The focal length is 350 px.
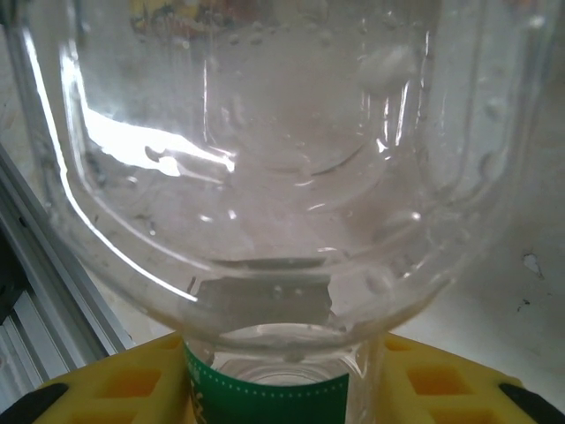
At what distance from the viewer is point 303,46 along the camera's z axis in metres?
0.211

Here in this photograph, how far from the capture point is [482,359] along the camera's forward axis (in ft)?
0.503

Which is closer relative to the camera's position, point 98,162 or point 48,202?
point 98,162

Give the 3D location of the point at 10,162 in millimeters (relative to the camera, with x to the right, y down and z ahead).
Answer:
(-271, -53, 341)

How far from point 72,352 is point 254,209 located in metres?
0.187

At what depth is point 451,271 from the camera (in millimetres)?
164

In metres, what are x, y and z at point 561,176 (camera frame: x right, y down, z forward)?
(0.121, -0.017, 0.150)

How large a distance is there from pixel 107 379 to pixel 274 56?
204mm

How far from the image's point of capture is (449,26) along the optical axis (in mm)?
177

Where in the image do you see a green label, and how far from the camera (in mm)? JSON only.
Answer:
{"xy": [274, 401], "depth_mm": 58}

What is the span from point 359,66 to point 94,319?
254mm

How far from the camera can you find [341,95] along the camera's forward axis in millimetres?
198

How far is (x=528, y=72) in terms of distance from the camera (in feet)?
0.527

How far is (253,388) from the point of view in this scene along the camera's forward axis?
0.190 feet

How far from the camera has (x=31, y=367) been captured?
283 mm

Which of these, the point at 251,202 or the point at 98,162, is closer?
the point at 251,202

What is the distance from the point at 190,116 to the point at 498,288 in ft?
0.695

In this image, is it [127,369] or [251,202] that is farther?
[251,202]
